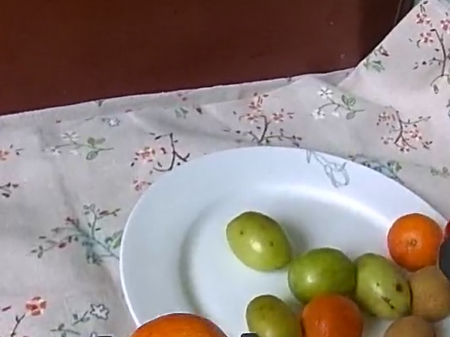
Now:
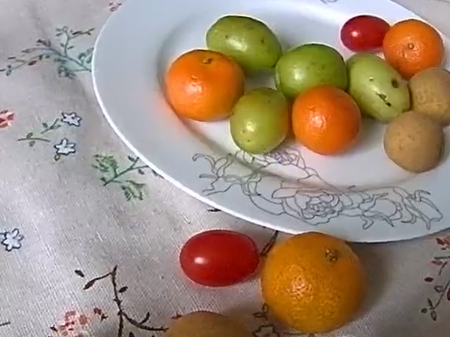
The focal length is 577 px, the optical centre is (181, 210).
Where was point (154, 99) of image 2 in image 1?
[177, 294]
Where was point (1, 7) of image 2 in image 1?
[31, 176]
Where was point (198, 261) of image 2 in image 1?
out of view
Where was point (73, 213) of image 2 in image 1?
out of view
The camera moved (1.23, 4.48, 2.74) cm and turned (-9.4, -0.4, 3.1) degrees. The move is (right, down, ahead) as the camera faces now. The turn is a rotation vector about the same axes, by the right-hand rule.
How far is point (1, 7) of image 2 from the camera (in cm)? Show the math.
In image 1: (31, 176)
Lens distortion: too large to triangulate
Depth by eye: about 30.0 cm
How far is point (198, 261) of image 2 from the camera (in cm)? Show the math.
In image 1: out of view, so can't triangulate
Depth by eye: about 19.4 cm
